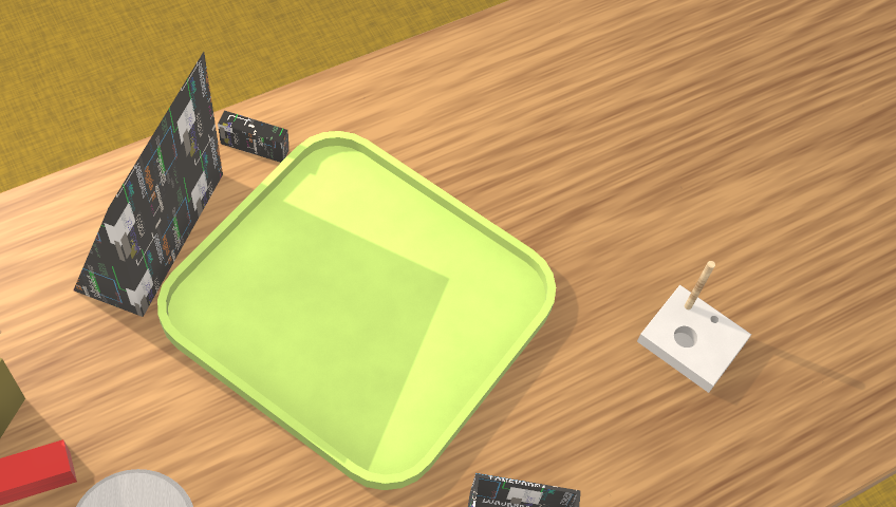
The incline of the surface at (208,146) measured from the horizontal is 90 deg.
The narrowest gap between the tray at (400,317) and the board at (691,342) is 7.1 cm.
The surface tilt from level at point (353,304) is 0 deg.
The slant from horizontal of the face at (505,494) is 90 deg.
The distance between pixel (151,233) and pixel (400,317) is 19.9 cm.
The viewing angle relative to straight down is 30 deg.
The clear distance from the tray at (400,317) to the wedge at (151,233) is 0.6 cm.
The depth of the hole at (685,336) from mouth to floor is 1.2 cm.
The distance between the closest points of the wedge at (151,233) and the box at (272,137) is 2.6 cm.
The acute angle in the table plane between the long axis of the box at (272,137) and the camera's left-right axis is 17 deg.
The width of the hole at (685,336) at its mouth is 1.9 cm.
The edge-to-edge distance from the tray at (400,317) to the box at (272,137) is 0.5 cm.
